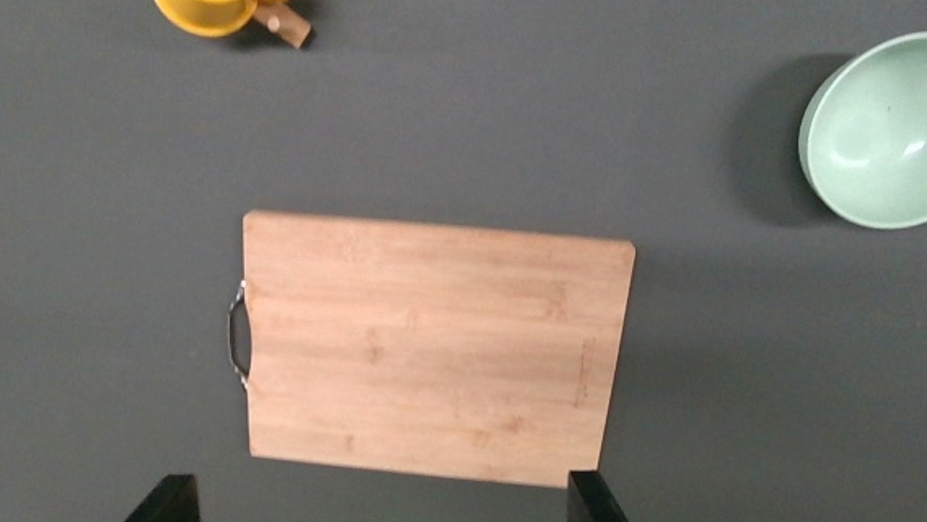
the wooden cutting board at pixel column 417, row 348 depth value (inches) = 22
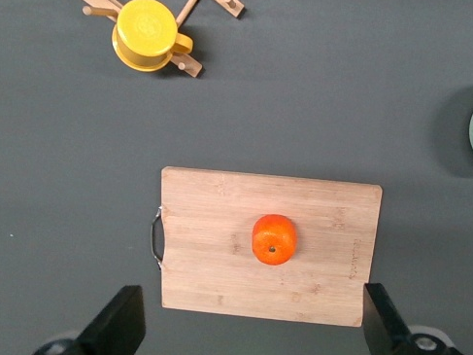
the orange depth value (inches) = 21
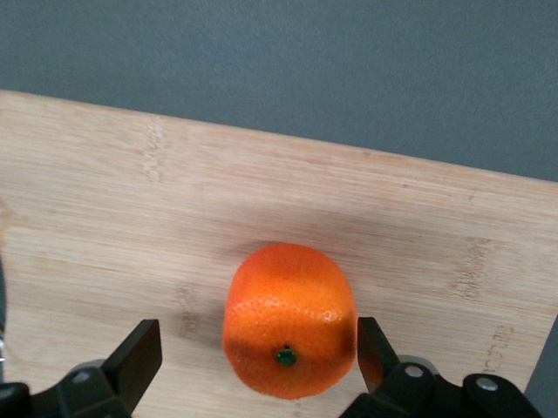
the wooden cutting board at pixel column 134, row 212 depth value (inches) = 7
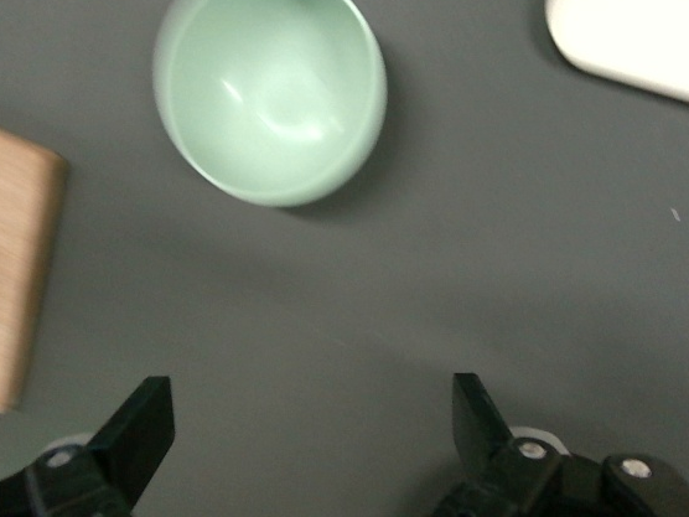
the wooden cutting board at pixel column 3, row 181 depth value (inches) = 15
